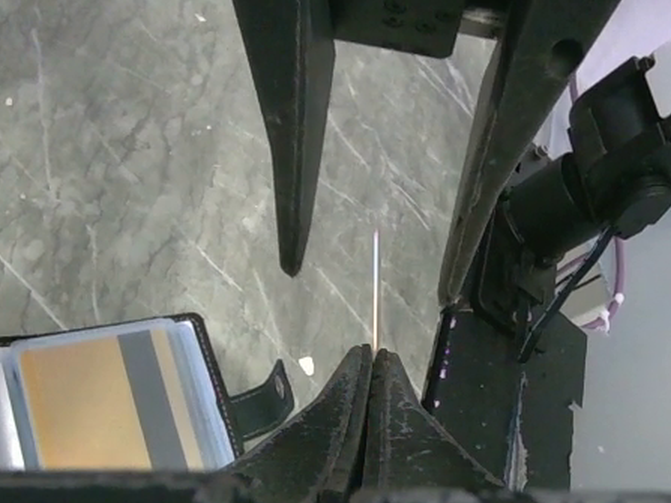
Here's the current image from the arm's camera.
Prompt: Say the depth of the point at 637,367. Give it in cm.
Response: 50.3 centimeters

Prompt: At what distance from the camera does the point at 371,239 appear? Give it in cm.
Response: 39.9 centimeters

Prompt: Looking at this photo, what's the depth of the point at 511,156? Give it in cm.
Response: 16.2 centimeters

